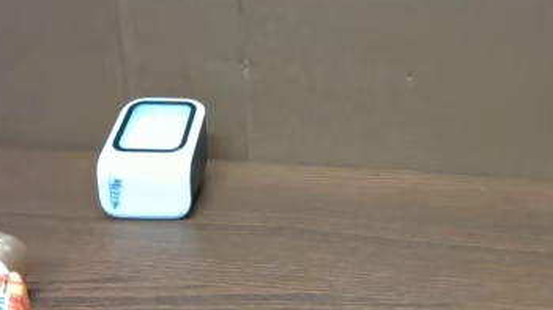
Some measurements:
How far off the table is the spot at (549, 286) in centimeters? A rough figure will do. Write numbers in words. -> Zero centimetres.
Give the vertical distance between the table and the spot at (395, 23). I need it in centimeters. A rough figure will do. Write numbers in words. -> Eighteen centimetres.
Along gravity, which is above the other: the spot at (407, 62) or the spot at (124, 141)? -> The spot at (407, 62).
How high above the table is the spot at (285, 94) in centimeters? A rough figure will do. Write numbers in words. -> Nine centimetres.
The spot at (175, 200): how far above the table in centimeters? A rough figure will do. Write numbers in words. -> Two centimetres.
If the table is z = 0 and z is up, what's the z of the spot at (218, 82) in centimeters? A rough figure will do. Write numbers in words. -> Ten centimetres.
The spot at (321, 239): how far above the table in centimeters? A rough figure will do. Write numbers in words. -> Zero centimetres.
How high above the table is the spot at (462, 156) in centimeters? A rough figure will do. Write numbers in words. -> Two centimetres.
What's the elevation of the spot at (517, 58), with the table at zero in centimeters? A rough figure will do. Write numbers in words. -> Fourteen centimetres.
